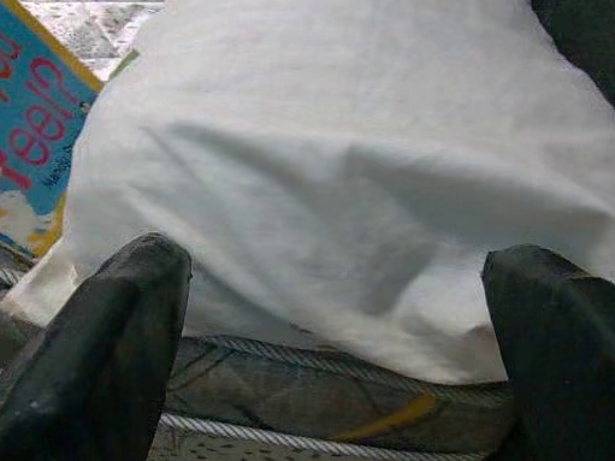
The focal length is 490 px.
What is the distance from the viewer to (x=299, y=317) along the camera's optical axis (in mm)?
237

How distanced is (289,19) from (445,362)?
0.197 m

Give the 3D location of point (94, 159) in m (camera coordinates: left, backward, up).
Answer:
(0.110, -0.253, 0.037)

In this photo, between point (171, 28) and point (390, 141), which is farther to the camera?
point (171, 28)

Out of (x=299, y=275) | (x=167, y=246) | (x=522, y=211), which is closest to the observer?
(x=167, y=246)

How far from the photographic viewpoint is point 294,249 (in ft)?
0.752

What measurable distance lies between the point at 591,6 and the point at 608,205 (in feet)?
0.850

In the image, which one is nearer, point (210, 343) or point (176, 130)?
point (176, 130)

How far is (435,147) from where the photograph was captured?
0.693 feet

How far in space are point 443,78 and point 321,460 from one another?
252 mm

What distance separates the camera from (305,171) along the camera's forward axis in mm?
218

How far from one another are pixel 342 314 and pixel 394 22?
0.163m

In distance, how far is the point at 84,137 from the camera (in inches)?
10.50

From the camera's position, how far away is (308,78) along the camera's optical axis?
0.241 meters

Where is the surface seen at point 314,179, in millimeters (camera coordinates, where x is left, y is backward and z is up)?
(-3, -218, 22)

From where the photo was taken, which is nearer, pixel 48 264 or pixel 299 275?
pixel 299 275

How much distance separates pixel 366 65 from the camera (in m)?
0.247

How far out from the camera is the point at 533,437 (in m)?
0.084

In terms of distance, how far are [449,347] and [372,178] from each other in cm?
8.5

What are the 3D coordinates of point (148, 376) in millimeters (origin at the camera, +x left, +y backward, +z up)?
(25, -76, -23)

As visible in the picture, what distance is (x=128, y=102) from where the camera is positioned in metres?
0.256

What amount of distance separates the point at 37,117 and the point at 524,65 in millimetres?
314

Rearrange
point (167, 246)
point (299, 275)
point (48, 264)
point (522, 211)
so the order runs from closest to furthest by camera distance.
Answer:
1. point (167, 246)
2. point (522, 211)
3. point (299, 275)
4. point (48, 264)
